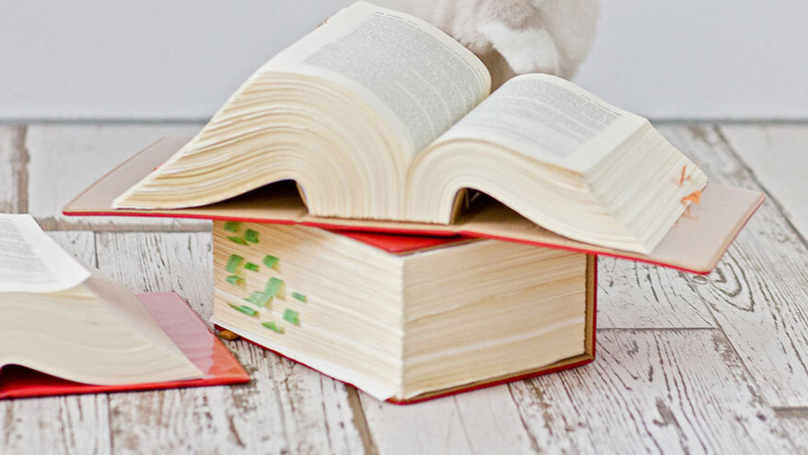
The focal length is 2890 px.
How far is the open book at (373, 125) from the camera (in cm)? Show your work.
Edge pixels: (190, 140), (706, 185)
Physical size ≈ 25.6 cm
Apparent size = √((706 - 190)² + (185 - 140)²) = 518 px
Distance = focal length · physical size / apparent size = 2890 · 25.6 / 518 = 142.8 cm
